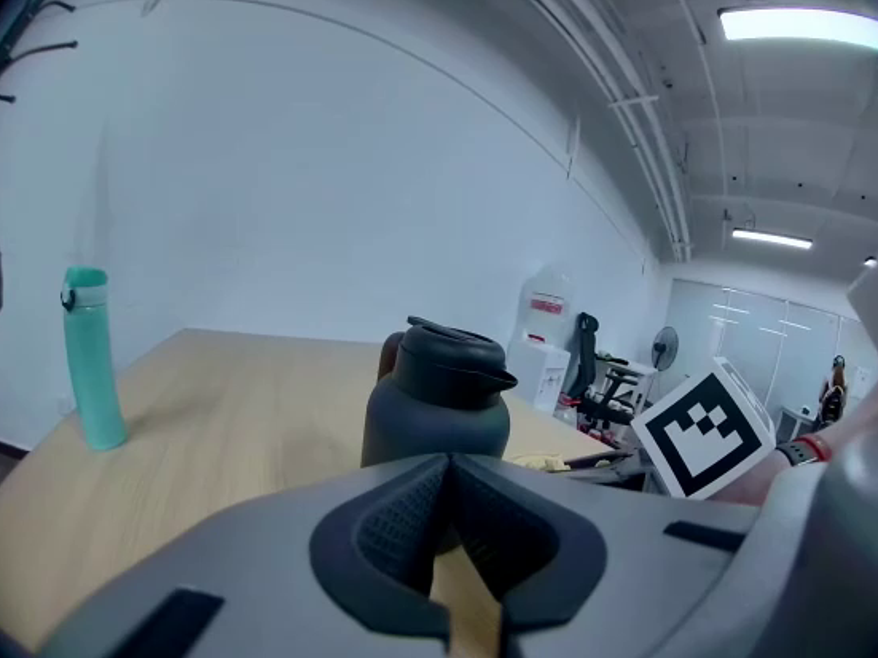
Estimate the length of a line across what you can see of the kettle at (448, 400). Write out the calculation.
True size ≈ 12.2 cm
Edge pixels: (374, 389), (507, 409)
Size in pixels = √((507 − 374)² + (409 − 389)²) = 134 px
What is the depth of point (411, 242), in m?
1.082
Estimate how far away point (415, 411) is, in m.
0.184
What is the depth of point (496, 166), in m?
1.242
